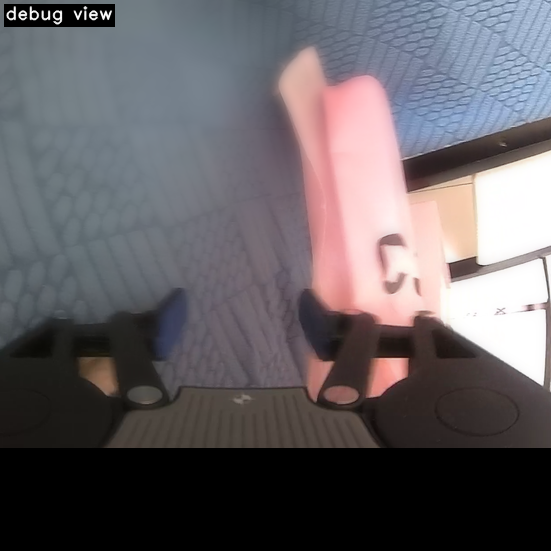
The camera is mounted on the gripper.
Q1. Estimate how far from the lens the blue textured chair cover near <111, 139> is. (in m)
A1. 0.164

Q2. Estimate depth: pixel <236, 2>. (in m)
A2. 0.239

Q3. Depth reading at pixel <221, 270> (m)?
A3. 0.225

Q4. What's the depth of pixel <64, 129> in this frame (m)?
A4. 0.138

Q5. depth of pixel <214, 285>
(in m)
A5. 0.215

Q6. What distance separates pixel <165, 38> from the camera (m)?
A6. 0.212

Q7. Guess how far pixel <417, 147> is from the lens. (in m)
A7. 0.358

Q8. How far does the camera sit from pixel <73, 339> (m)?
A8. 0.075

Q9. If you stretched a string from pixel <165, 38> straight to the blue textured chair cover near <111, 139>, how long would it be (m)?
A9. 0.108

